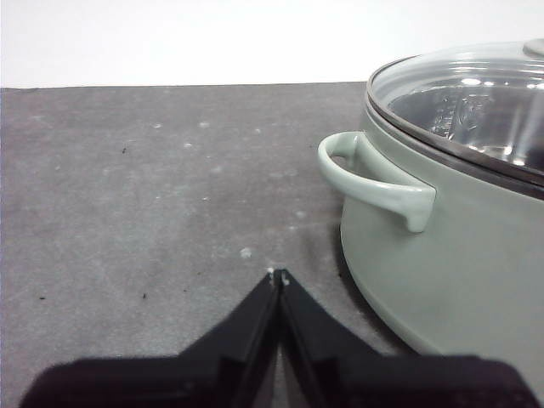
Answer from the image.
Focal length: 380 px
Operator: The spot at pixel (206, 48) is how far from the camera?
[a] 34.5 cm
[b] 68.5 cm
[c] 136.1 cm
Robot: b
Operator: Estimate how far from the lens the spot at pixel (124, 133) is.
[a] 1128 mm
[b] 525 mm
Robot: b
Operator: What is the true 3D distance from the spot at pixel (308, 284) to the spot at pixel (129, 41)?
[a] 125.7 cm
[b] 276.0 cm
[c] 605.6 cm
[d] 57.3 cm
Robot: d
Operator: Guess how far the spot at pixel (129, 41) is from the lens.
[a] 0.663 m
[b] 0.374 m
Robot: a
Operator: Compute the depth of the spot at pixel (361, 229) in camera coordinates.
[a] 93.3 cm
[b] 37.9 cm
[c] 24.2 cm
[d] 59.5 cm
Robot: c
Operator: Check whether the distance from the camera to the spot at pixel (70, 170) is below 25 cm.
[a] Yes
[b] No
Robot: b
